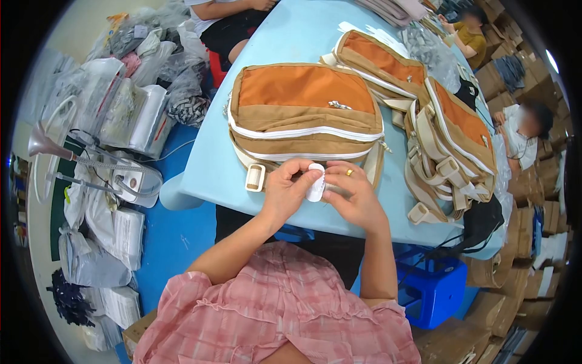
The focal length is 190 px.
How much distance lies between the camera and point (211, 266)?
261 mm

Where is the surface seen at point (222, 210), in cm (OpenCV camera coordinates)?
(-24.1, 9.4, 59.0)

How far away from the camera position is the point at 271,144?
0.995 feet

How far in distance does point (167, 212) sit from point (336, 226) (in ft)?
3.51

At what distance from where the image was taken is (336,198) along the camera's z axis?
0.28m

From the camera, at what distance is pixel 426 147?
10.57 inches

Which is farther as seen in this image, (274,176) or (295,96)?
(295,96)

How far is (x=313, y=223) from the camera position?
1.086 feet

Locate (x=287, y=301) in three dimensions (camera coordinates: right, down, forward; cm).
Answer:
(-1.0, 16.6, 22.0)

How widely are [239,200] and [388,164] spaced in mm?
319

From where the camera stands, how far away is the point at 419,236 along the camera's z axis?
34.6cm

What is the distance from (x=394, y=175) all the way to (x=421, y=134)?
0.390ft

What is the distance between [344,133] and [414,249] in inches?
42.76

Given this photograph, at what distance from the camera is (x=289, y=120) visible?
29.0 cm

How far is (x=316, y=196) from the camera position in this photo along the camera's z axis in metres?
0.30

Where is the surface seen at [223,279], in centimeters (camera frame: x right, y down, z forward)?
(-11.7, 15.9, 26.2)

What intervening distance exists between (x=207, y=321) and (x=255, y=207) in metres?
0.21

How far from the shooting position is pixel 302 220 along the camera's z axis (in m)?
0.33

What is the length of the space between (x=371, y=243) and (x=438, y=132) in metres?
0.24
